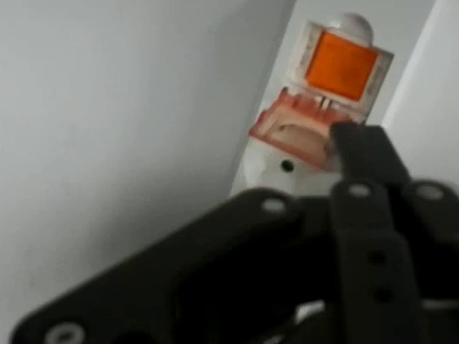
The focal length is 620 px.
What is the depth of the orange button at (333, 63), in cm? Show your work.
Real span ≈ 2.2 cm
Edges: (313, 56), (368, 77)
Span in the image = √((368 − 313)² + (77 − 56)²) = 59 px
Depth = focal length × real span ÷ span in the image = 620 × 2.2 ÷ 59 = 23.1 cm
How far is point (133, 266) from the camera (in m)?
0.101
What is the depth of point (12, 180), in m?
0.342
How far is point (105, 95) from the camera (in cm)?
30.3
